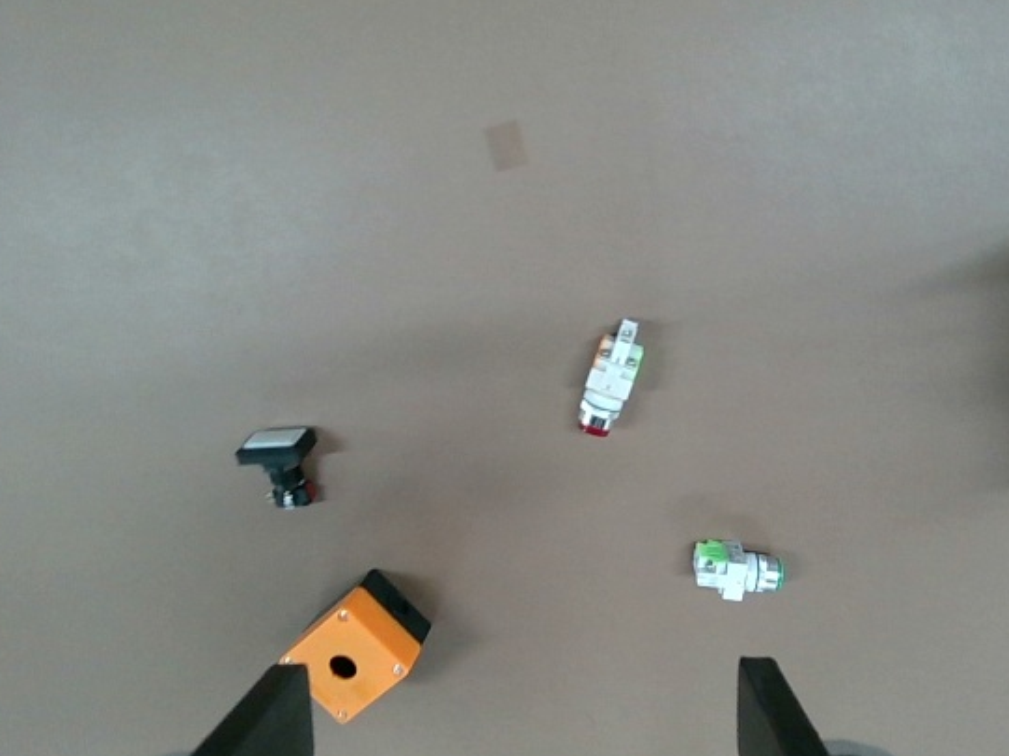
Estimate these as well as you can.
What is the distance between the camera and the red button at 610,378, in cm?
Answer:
49.2 cm
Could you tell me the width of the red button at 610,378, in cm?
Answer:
3.0 cm
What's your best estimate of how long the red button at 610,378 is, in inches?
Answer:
3.2 in
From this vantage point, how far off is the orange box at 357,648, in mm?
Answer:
534 mm
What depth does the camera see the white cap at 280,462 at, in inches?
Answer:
21.0 in
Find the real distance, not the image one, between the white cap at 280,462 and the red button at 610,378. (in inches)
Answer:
10.0 in
